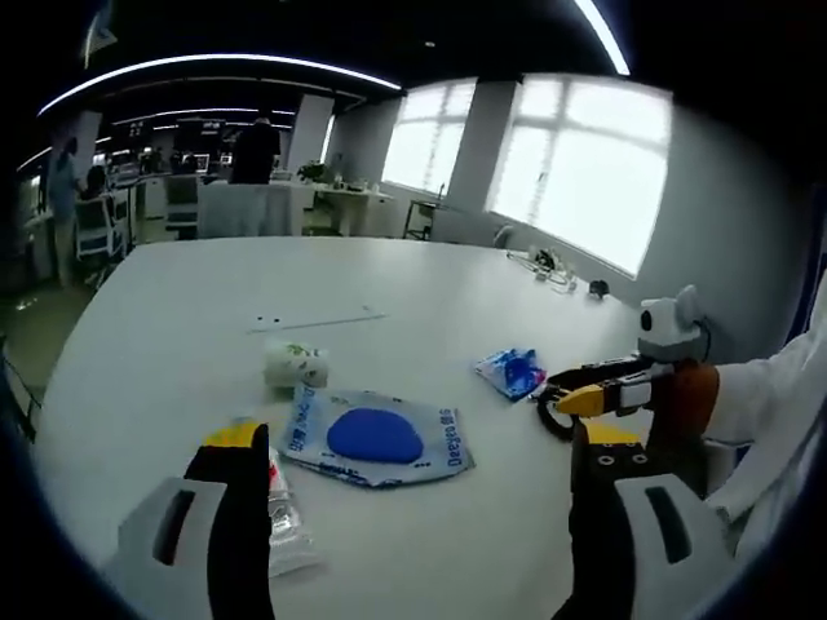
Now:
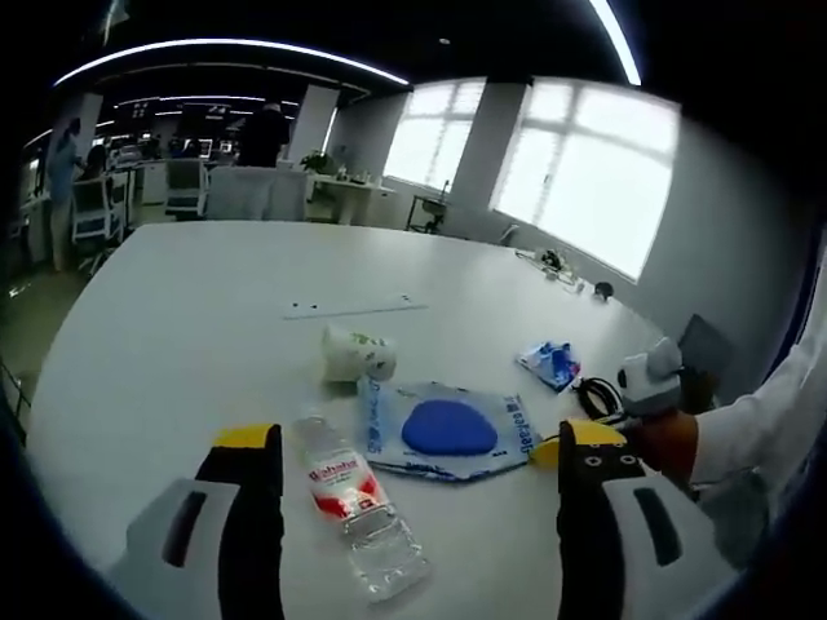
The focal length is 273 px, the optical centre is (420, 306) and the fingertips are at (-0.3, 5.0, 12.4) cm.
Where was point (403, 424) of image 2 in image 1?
[329, 428]
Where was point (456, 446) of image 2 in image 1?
[378, 453]
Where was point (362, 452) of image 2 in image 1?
[282, 449]
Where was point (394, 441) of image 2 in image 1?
[319, 442]
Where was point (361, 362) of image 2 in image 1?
[294, 371]
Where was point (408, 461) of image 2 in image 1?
[323, 462]
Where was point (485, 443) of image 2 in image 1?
[408, 453]
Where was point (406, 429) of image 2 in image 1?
[331, 433]
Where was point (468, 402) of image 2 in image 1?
[399, 412]
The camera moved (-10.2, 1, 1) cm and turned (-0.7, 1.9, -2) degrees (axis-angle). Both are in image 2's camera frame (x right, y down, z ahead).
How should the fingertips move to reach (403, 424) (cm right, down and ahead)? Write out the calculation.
Same point in image 1: (329, 428)
Lens distortion: too large to triangulate
Depth ≈ 26.8 cm
Right of the camera ≈ -1.8 cm
Down from the camera ≈ 12.4 cm
From the fingertips = (right, down, depth) - fingertips = (-1.8, 12.4, 26.8) - (-0.3, 5.0, 12.4) = (-1.5, 7.4, 14.4) cm
Would the fingertips close on that exact spot? no
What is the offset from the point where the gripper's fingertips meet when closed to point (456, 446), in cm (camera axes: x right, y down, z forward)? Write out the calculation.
Same point in image 1: (378, 453)
Lens distortion: too large to triangulate
Depth ≈ 25.9 cm
Right of the camera ≈ 3.8 cm
Down from the camera ≈ 14.8 cm
From the fingertips = (right, down, depth) - fingertips = (3.8, 14.8, 25.9) - (-0.3, 5.0, 12.4) = (4.1, 9.8, 13.5) cm
Would the fingertips close on that exact spot? no
